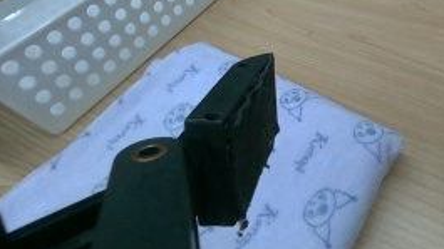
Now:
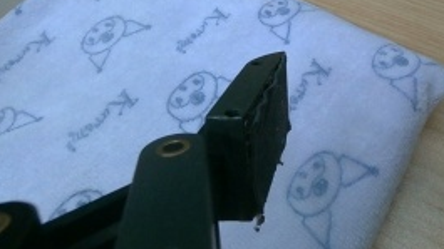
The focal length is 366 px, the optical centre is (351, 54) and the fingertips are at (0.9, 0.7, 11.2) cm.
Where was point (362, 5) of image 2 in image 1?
[348, 91]
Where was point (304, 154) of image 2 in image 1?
[313, 191]
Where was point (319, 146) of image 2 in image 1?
[322, 185]
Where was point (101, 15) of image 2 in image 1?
[175, 103]
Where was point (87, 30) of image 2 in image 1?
[167, 114]
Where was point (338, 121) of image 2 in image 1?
[333, 169]
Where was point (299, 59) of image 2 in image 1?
[308, 131]
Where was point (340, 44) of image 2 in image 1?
[334, 121]
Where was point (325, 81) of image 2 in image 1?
[325, 145]
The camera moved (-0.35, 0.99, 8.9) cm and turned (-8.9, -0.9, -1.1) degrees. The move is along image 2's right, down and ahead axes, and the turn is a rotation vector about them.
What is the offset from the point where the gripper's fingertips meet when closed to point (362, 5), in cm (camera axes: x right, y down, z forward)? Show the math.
In image 1: (348, 91)
Lens distortion: small
Corrected for the turn = (348, 91) rotated by (8.9, 0.9, 1.1) degrees = (354, 34)
Disparity in y = 34 - 5 = 29 px
Pixels from centre = 34 - 54 = -20 px
Depth = (focal length · move down - pixels from centre · move ahead) / disparity = (366 · 0.99 - (-20) · 8.9) / 29 = (362.34 - (-178)) / 29 = 540.34 / 29 = 18.6 cm
Right of the camera = (x - centre x) · depth / focal length = (362 - 351) · 18.6 / 366 = 0.6 cm
Down from the camera = (y - centre y) · depth / focal length = (5 - 54) · 18.6 / 366 = -2.5 cm
From the fingertips = (right, down, depth) - fingertips = (0.6, -2.5, 18.6) - (0.9, 0.7, 11.2) = (-0.3, -3.2, 7.4) cm
Between the fingers? no
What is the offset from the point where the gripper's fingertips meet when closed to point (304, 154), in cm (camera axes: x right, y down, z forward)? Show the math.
In image 1: (313, 191)
Lens distortion: small
Corrected for the turn = (313, 191) rotated by (8.9, 0.9, 1.1) degrees = (318, 128)
Disparity in y = 128 - 154 = -26 px
Pixels from centre = 128 - 54 = 74 px
Depth = (focal length · move down - pixels from centre · move ahead) / disparity = (366 · 0.99 - 74 · 8.9) / (-26) = (362.34 - 658.6) / (-26) = -296.26 / (-26) = 11.4 cm
Right of the camera = (x - centre x) · depth / focal length = (304 - 351) · 11.4 / 366 = -1.5 cm
Down from the camera = (y - centre y) · depth / focal length = (154 - 54) · 11.4 / 366 = 3.1 cm
From the fingertips = (right, down, depth) - fingertips = (-1.5, 3.1, 11.4) - (0.9, 0.7, 11.2) = (-2.4, 2.4, 0.2) cm
Between the fingers? no
